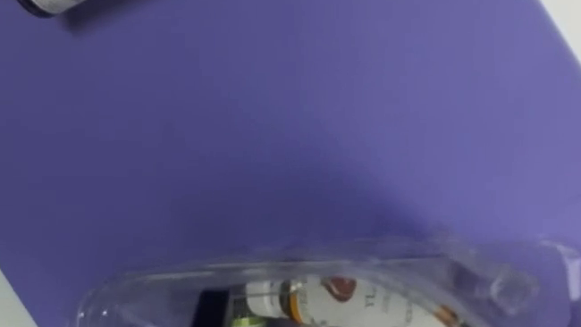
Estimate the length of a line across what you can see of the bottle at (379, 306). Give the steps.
True size ~ 7.3 cm
Endpoints: (246, 291), (455, 315)
Apparent size = sqrt((455 - 246)**2 + (315 - 291)**2) = 210 px
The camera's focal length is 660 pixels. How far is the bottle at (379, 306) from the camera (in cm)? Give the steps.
Distance from the camera = focal length * true size / apparent size = 660 * 7.3 / 210 = 22.9 cm
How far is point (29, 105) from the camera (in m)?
0.29
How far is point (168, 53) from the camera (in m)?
0.25
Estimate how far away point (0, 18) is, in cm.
28.0
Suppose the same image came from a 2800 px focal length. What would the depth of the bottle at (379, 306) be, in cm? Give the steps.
Distance from the camera = focal length * true size / apparent size = 2800 * 7.3 / 210 = 97.3 cm
